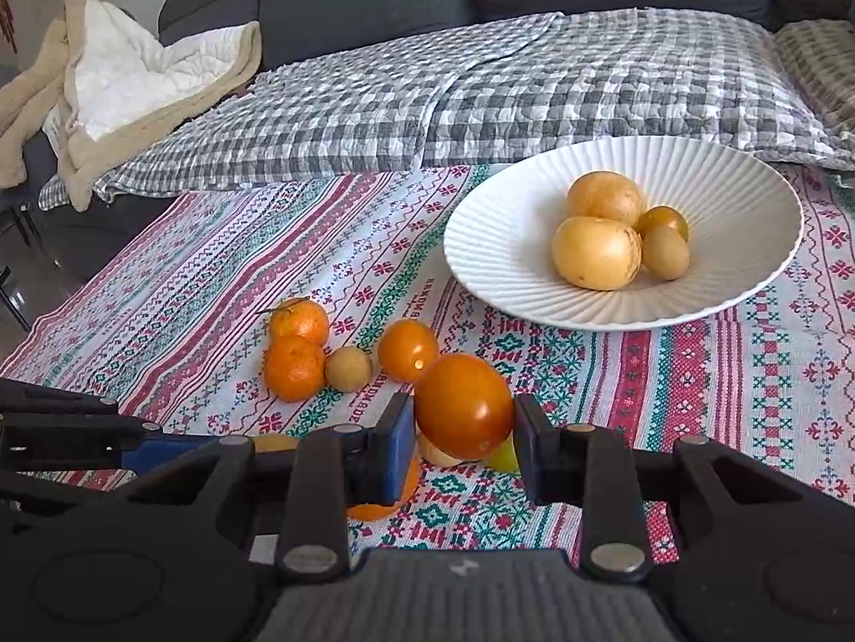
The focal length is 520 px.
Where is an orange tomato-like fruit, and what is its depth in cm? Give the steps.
Position in the image: (461, 402)
Edge pixels: (426, 372), (502, 443)
Apparent size = √((502 − 426)² + (443 − 372)²) = 104 px
Actual size ≈ 3.0 cm
Distance = focal length × actual size / apparent size = 520 × 3.0 / 104 = 15.0 cm
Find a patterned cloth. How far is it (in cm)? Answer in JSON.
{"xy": [818, 377], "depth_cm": 19.5}
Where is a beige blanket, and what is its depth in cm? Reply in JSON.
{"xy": [115, 89], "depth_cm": 105.3}
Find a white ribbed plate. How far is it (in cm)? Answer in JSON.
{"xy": [741, 209], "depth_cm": 28.5}
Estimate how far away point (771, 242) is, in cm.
24.1
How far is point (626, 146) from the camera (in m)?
0.367
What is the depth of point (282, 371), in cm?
27.3
